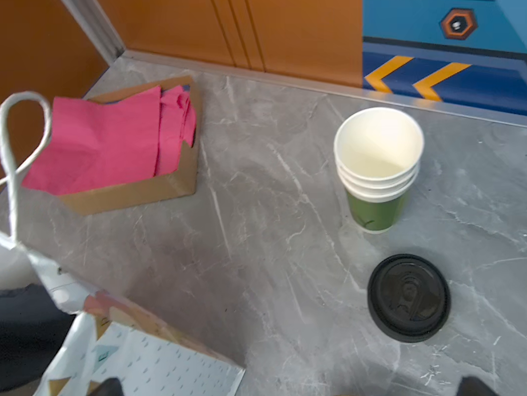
To get the black lid to the cup, which way does it have to go in the frame: down or up? Up.
From this view, does the cup appear narrower than 20 centimeters? Yes or no? Yes.
The gripper's maximum opening is 20 centimeters. Is the black lid narrow enough to go between the fingers? Yes or no? Yes.
Tell me: right or left, which way does the black lid have to move to be centred across the width of the photo? Left.
Please say which way the cup must be moved horizontally for it to be centred in this photo. Left.
